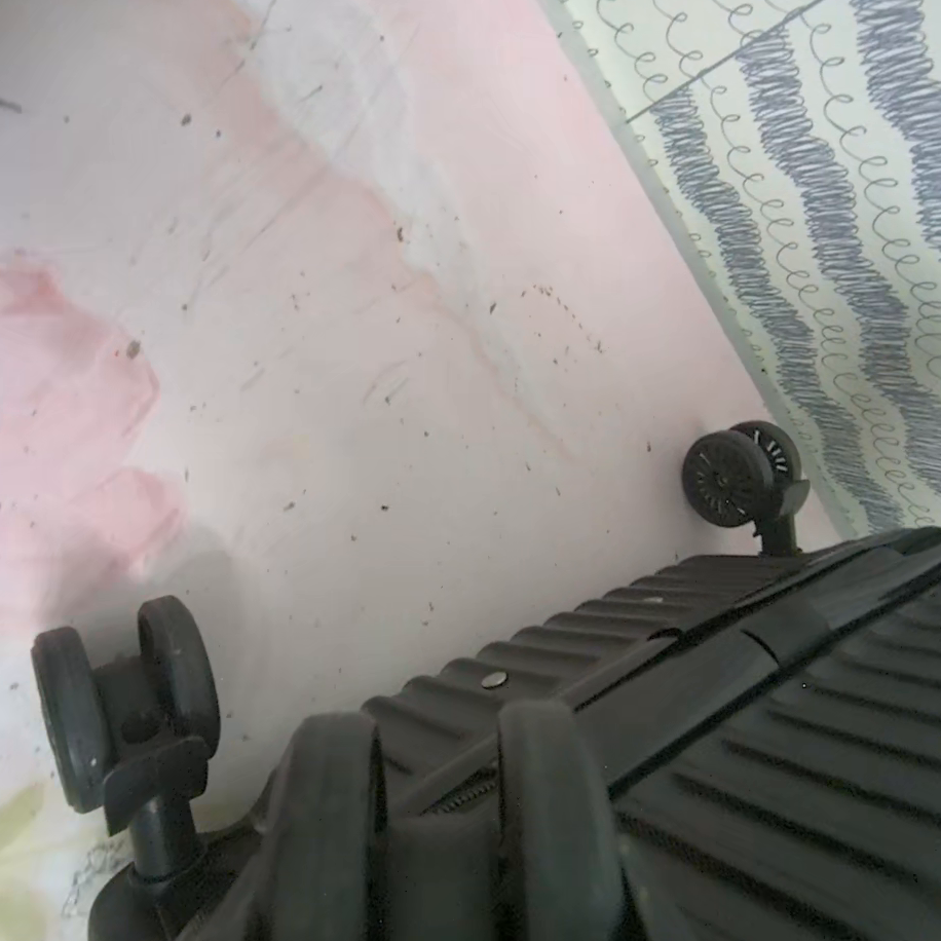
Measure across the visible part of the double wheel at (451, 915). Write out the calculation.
Actual size ≈ 3.5 cm
Edge pixels: (258, 913), (624, 918)
Size in pixels = √((624 - 258)² + (918 - 913)²) = 366 px
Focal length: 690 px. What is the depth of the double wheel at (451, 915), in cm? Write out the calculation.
Distance from the camera = focal length × actual size / size in pixels = 690 × 3.5 / 366 = 6.6 cm
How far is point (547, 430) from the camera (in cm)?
35.1
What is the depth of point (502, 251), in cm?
34.1
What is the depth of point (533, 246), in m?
0.35
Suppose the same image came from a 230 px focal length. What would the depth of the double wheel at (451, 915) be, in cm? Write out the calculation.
Distance from the camera = focal length × actual size / size in pixels = 230 × 3.5 / 366 = 2.2 cm
